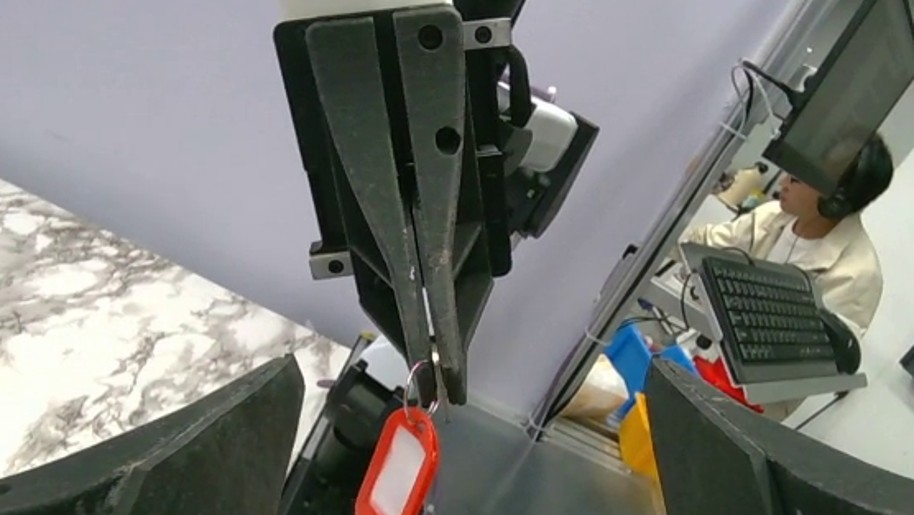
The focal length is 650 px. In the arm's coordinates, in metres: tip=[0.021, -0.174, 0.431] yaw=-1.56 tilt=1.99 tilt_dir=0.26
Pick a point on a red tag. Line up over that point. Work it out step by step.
Red tag: pixel (398, 481)
Going straight down, the gripper lands: below the image
Error right in the image ≈ 0.001 m
Error up in the image ≈ 0.014 m
Image right, in the arm's axes = (cos(yaw), sin(yaw)) = (cos(-1.56), sin(-1.56)) = (0.011, -1.000)
Image up, in the arm's axes = (-sin(yaw), cos(yaw)) = (1.000, 0.011)
Move = error right * image right + error up * image up = 0.001 * (0.011, -1.000) + 0.014 * (1.000, 0.011) = (0.014, -0.001) m
New position = tip + move = (0.021, -0.174) + (0.014, -0.001) = (0.035, -0.175) m
Length of the move = sqrt(0.014^2 + (-0.001)^2) = 0.014 m
Already lined up (within 0.02 m)? 0.014 < 0.02, so yes
